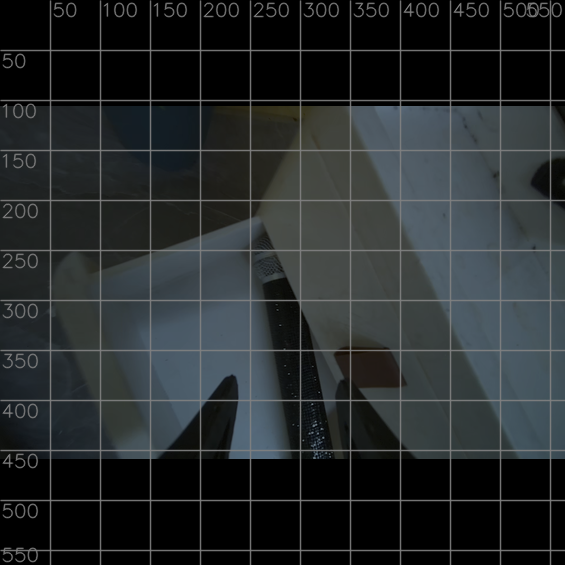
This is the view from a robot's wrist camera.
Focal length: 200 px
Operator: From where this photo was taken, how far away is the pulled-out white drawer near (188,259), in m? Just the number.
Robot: 0.154
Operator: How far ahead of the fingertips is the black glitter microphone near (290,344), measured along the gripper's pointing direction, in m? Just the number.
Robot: 0.072
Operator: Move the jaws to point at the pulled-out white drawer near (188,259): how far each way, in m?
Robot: left: 0.074 and up: 0.030
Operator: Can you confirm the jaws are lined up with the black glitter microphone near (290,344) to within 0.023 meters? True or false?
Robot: False
